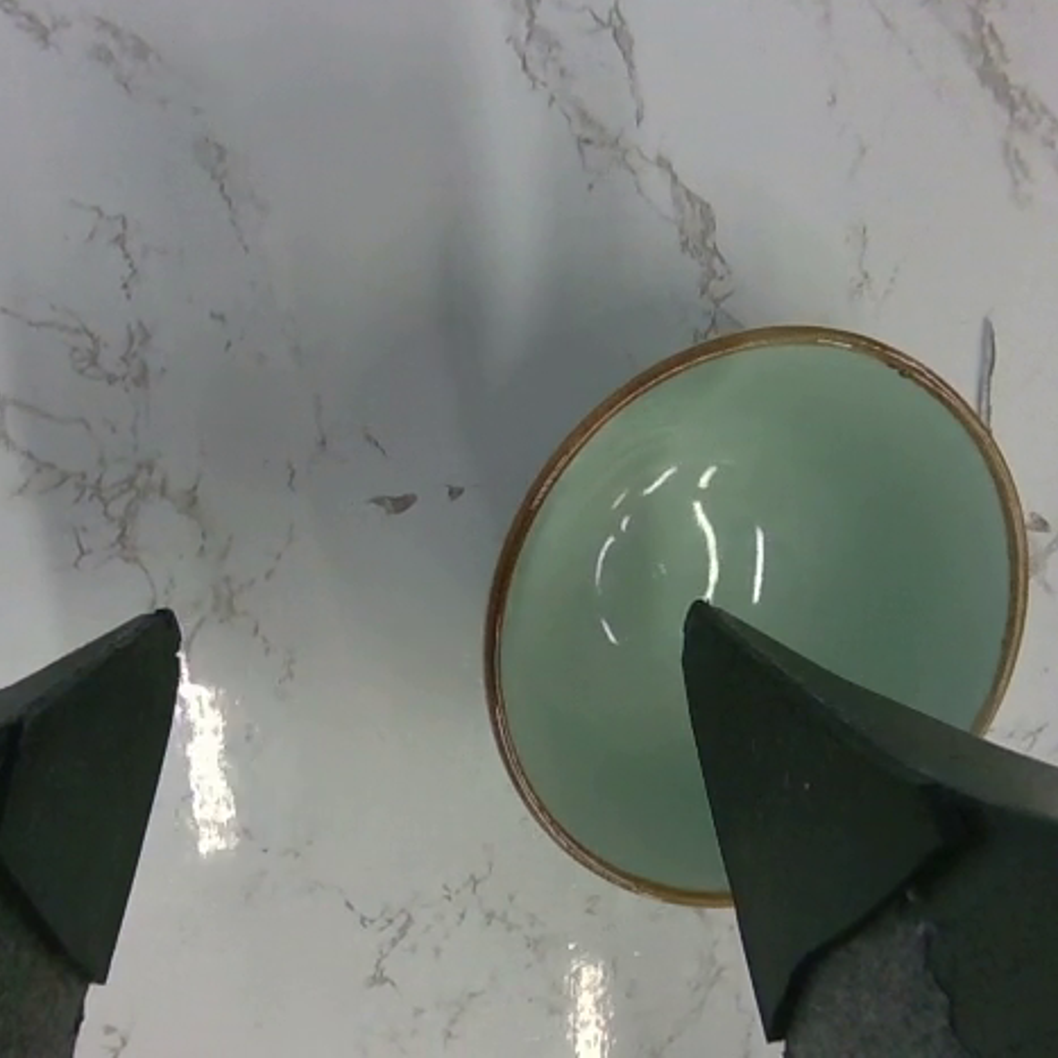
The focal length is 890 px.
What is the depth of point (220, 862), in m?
0.23
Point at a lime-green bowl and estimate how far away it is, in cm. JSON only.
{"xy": [796, 479], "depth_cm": 22.1}
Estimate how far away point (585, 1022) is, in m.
0.26
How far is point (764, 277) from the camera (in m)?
0.23
